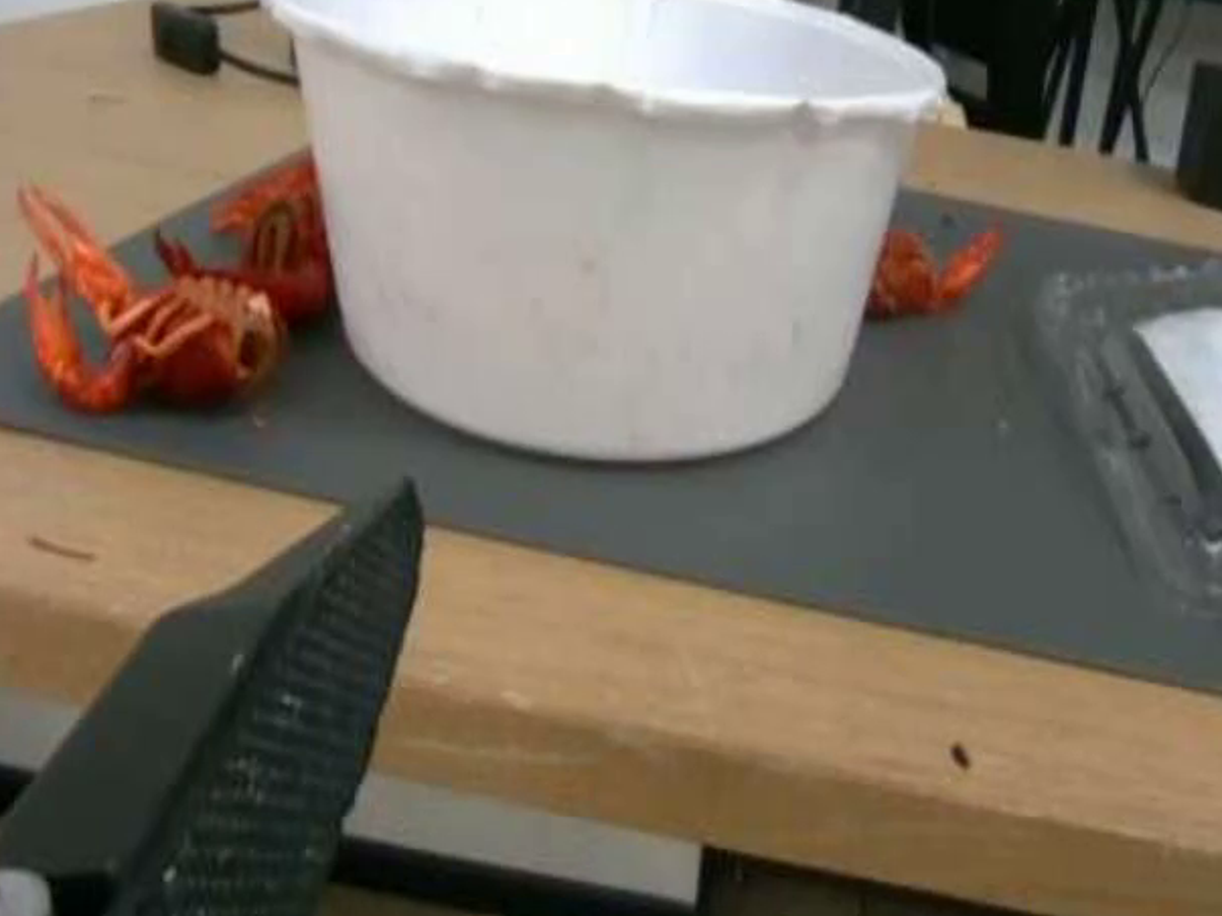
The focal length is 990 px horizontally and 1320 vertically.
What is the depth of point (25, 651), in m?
0.232
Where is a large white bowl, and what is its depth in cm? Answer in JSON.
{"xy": [613, 183], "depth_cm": 26.1}
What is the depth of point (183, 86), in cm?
59.4
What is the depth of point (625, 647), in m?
0.241
